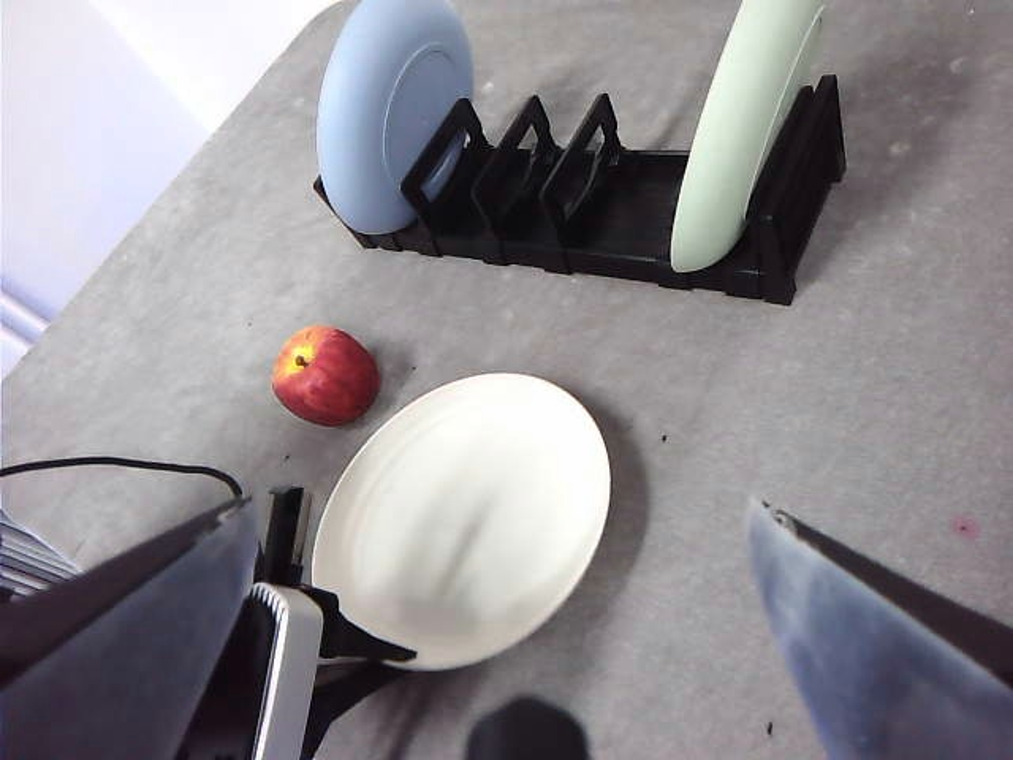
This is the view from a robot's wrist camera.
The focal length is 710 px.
Would you need to add to the apple's x-coordinate to reach the centre's x?
Yes.
What sign is the apple's horizontal offset from centre if leftward counts as positive, positive or negative?
Positive.
